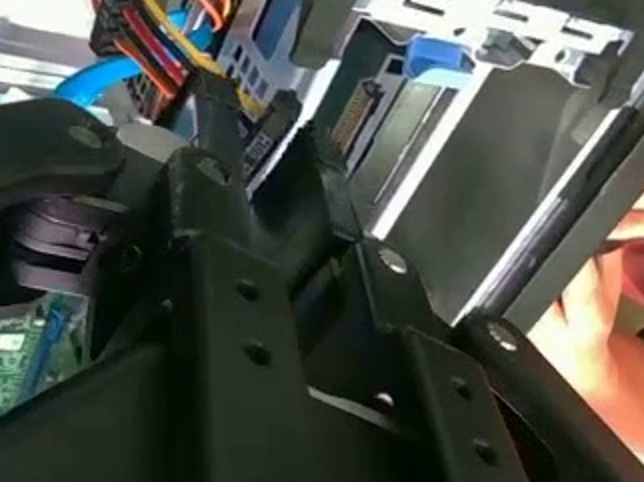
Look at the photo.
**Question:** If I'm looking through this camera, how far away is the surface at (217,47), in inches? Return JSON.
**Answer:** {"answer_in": 10}

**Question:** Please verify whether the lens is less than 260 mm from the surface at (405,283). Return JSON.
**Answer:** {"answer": true}

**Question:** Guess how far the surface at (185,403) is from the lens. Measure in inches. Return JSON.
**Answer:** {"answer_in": 3}

